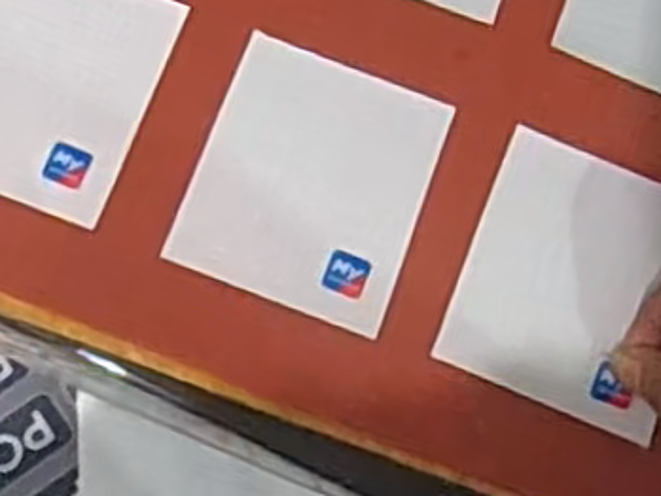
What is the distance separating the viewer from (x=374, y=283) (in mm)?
472

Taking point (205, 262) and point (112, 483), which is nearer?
point (205, 262)

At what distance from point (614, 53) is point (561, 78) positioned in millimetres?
26

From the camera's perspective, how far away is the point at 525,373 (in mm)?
472

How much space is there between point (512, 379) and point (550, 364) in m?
0.016

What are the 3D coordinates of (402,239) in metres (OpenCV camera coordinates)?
(0.029, -0.004, 0.476)

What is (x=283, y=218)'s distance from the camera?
1.558 ft

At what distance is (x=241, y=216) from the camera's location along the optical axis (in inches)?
18.67

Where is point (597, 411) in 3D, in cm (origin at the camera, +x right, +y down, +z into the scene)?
(10.3, 6.2, 47.0)

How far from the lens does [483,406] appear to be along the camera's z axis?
0.472 meters

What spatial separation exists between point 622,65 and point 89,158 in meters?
0.224

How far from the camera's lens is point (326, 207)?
47.6 centimetres

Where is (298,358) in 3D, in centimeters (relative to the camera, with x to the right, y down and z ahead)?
(-1.2, 4.2, 47.0)

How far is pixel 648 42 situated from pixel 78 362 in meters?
0.270

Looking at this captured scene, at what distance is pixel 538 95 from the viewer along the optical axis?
1.612 ft

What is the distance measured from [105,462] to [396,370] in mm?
194

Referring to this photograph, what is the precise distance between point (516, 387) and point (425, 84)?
126 millimetres

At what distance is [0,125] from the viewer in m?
0.471

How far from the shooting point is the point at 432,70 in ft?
1.606

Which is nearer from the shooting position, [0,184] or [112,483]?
[0,184]
